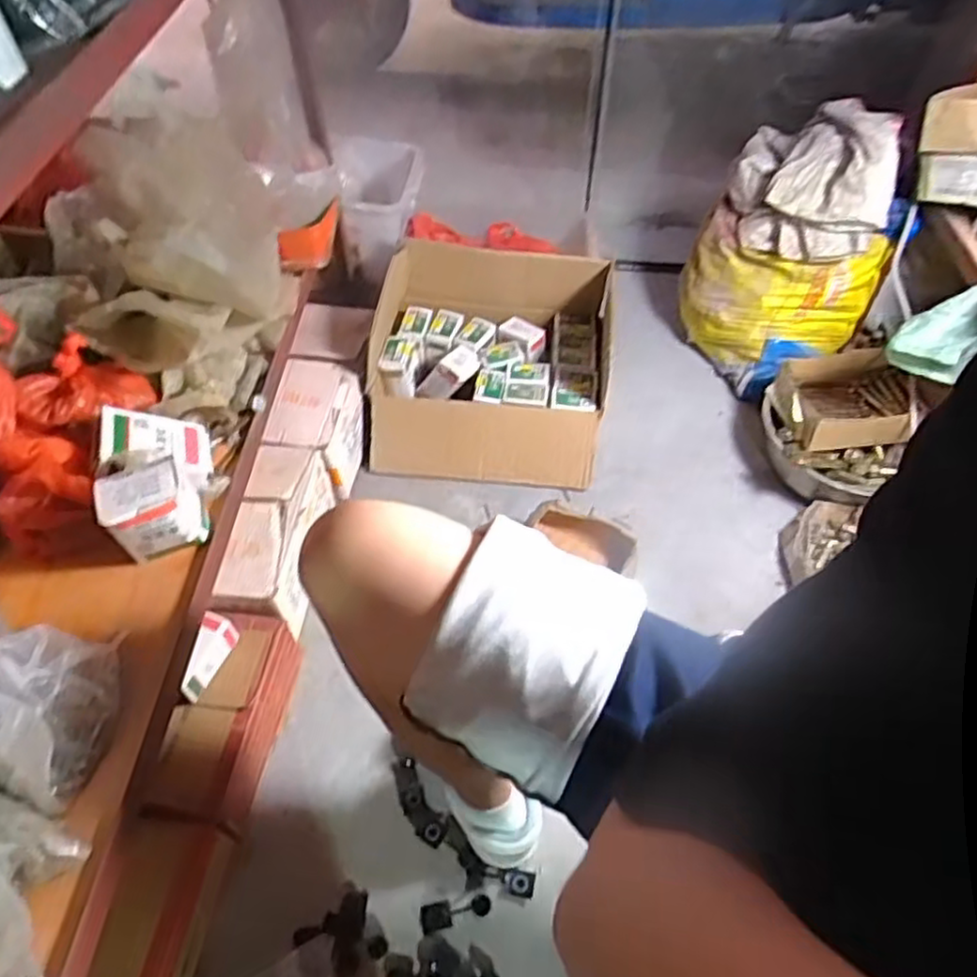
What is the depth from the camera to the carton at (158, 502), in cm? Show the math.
Edge pixels: (99, 525), (200, 493)
Physical span parallel to the image plane ≈ 10.1 cm
Span in pixels = √((200 - 99)² + (525 - 493)²) = 106 px
Focal length ≈ 710 px
Depth = focal length × physical span / span in pixels = 710 × 10.1 / 106 = 67.7 cm
